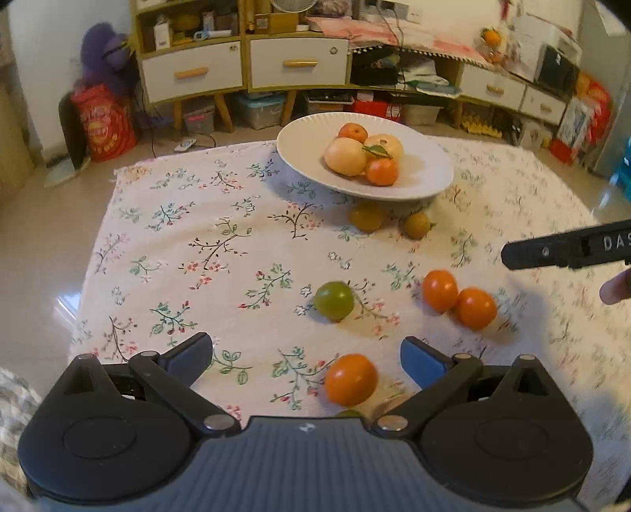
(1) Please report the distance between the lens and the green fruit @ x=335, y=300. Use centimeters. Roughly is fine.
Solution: 21 cm.
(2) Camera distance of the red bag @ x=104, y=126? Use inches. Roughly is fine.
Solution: 34 in.
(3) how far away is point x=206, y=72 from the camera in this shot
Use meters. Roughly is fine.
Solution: 0.83 m.
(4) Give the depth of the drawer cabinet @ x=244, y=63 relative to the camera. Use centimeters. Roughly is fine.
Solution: 84 cm.
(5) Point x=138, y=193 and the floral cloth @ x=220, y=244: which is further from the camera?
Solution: Point x=138, y=193.
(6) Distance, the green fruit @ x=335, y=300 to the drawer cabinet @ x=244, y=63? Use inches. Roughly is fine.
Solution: 40 in.
